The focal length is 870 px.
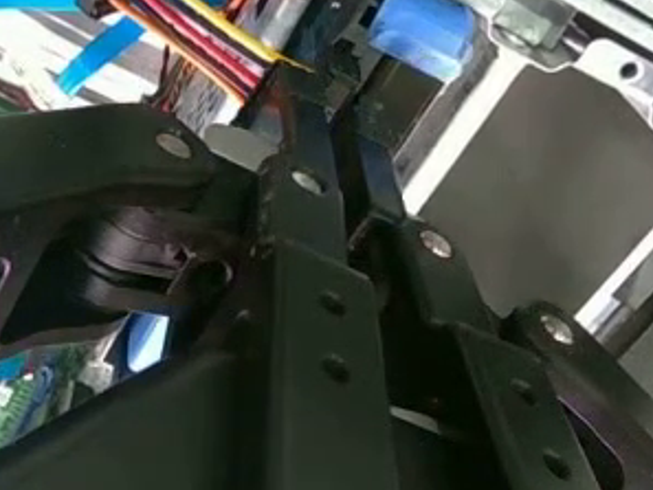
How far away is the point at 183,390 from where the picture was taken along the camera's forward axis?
8.3 centimetres

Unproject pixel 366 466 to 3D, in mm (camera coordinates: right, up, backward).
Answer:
(3, -19, -76)

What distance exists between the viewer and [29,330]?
0.105 m

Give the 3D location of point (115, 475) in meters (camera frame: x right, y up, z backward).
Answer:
(-0.017, -0.019, -0.072)

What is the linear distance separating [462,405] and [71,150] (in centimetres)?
5.3

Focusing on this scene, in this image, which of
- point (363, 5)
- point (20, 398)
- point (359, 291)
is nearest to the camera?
point (359, 291)

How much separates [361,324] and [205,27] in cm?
7.9

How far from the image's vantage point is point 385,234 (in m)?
0.133

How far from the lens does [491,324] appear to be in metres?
0.119

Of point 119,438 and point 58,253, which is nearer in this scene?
point 119,438

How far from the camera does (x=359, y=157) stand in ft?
0.482

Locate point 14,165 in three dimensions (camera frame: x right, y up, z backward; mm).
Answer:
(-34, 9, -93)

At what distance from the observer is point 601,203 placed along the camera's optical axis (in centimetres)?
20.5

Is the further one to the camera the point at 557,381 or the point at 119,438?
the point at 557,381

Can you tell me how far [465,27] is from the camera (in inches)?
5.83

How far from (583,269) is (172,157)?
112 mm

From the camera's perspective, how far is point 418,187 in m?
0.172

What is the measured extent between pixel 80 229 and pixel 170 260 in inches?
0.52

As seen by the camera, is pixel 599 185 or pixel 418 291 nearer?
pixel 418 291

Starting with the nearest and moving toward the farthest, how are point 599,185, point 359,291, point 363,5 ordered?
point 359,291 < point 363,5 < point 599,185

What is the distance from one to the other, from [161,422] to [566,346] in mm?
66

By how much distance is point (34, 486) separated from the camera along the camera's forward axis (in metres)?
0.067
